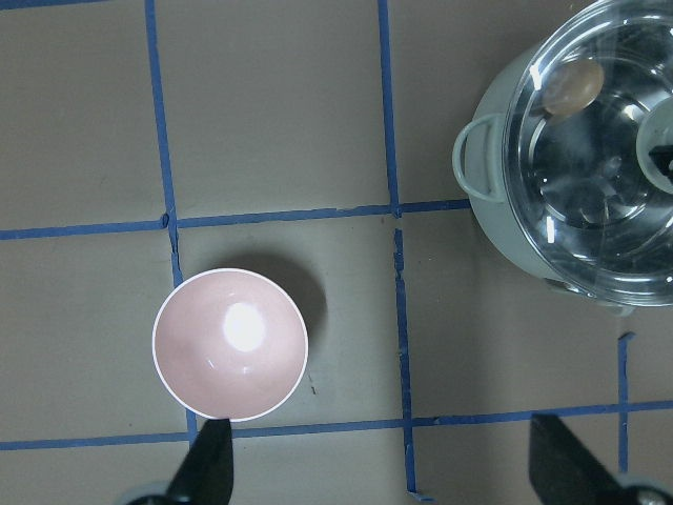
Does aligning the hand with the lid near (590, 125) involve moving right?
Yes.

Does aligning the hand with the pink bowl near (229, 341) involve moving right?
No.

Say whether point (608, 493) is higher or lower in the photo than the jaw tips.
Lower.

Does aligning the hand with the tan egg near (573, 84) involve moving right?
Yes.

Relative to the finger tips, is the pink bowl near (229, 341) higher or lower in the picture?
Higher.

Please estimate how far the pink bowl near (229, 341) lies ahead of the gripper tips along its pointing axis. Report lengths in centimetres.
36.1 cm.

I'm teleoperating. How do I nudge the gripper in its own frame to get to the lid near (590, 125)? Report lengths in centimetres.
22.7 cm right / 14.5 cm up / 32.9 cm forward.

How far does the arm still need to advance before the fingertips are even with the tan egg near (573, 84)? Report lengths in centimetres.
29.4 cm.

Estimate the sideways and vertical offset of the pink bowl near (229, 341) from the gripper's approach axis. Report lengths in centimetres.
13.4 cm left / 7.8 cm down.

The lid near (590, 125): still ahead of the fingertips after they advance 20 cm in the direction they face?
Yes.

